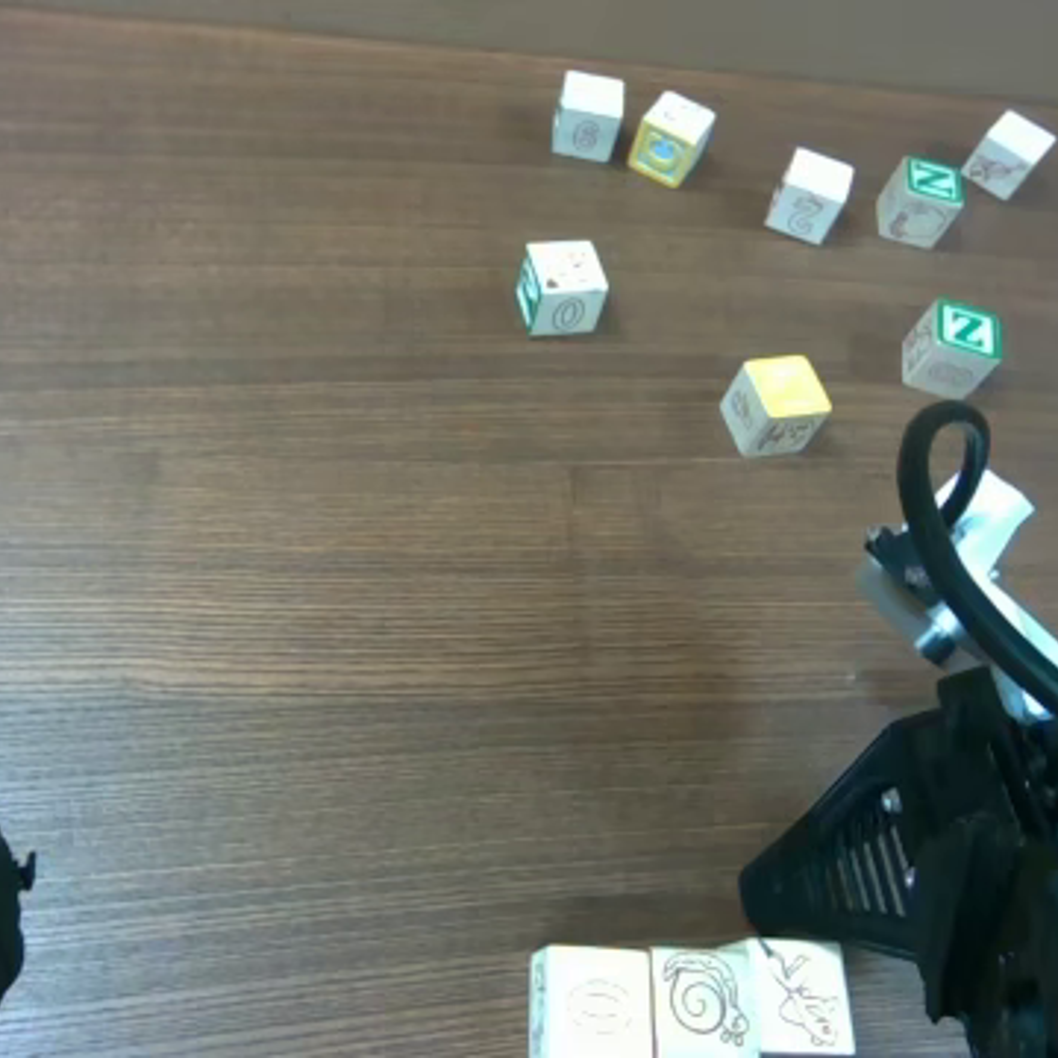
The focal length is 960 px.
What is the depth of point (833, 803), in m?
0.276
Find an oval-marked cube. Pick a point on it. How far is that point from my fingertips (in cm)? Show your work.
Where the fingertips would meet: at (473, 870), depth ≈ 9.5 cm
Oval-marked cube: at (953, 348), depth ≈ 42.4 cm
Ahead = object depth - fingertip depth = 42.4 - 9.5 = 32.9 cm
Right of the fingertips ≈ 21.1 cm
Down from the fingertips ≈ -11.6 cm
Straight-line distance = √(ahead² + right² + down²) = √(32.9² + 21.1² + (-11.6)²) = 40.8 cm
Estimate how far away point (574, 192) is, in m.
0.481
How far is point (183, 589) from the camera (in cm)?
34.4
